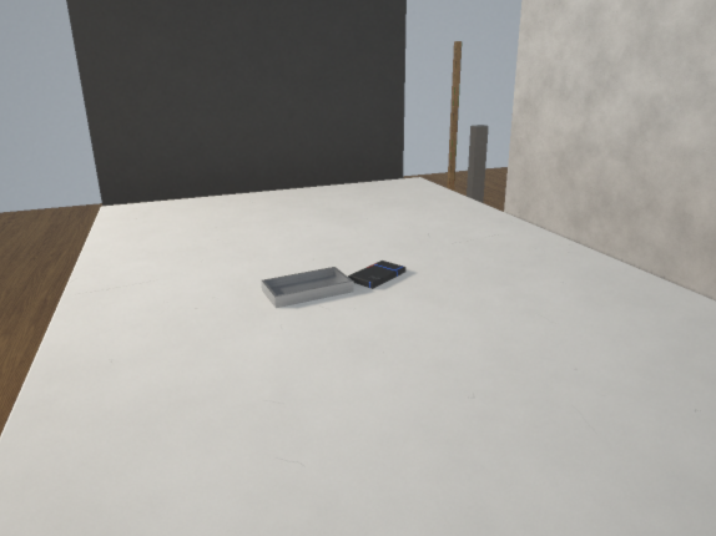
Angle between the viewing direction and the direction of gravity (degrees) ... 68 deg
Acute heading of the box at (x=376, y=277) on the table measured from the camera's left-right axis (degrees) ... 50 deg
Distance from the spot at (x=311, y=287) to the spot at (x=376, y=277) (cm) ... 6 cm
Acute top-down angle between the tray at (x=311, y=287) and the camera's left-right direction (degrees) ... 26 deg
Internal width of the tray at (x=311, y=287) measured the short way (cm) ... 4 cm
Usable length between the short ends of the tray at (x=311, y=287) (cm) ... 7 cm
